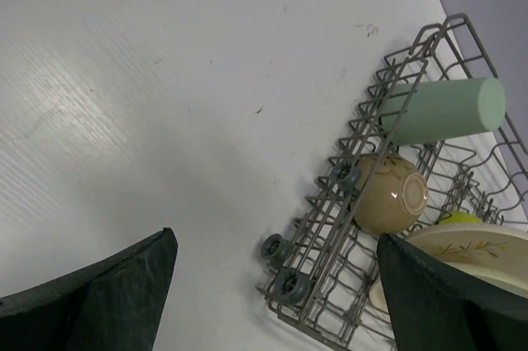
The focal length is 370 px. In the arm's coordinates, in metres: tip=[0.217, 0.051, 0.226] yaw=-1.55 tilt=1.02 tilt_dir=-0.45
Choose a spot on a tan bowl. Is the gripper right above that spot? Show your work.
Tan bowl: at (394, 202)
Going straight down, the gripper lands at: (137, 209)
Gap right in the image ≈ 0.276 m
Gap up in the image ≈ 0.006 m
Image right, in the arm's axes = (cos(yaw), sin(yaw)) = (cos(-1.55), sin(-1.55)) = (0.021, -1.000)
Image up, in the arm's axes = (-sin(yaw), cos(yaw)) = (1.000, 0.021)
Move = gap right × image right + gap up × image up = 0.276 × (0.021, -1.000) + 0.006 × (1.000, 0.021) = (0.012, -0.276) m
New position = tip + move = (0.217, 0.051) + (0.012, -0.276) = (0.229, -0.225) m
Length of the move = √(0.012² + (-0.276)²) = 0.276 m
Lined up (within 0.02 m)? 0.276 ≥ 0.02, so no
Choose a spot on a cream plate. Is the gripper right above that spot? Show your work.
Cream plate: at (513, 252)
Going straight down, the gripper lands at: (137, 209)
Gap right in the image ≈ 0.380 m
Gap up in the image ≈ -0.051 m
Image right, in the arm's axes = (cos(yaw), sin(yaw)) = (cos(-1.55), sin(-1.55)) = (0.021, -1.000)
Image up, in the arm's axes = (-sin(yaw), cos(yaw)) = (1.000, 0.021)
Move = gap right × image right + gap up × image up = 0.380 × (0.021, -1.000) + (-0.051) × (1.000, 0.021) = (-0.043, -0.381) m
New position = tip + move = (0.217, 0.051) + (-0.043, -0.381) = (0.174, -0.330) m
Length of the move = √((-0.043)² + (-0.381)²) = 0.383 m
Lined up (within 0.02 m)? 0.383 ≥ 0.02, so no
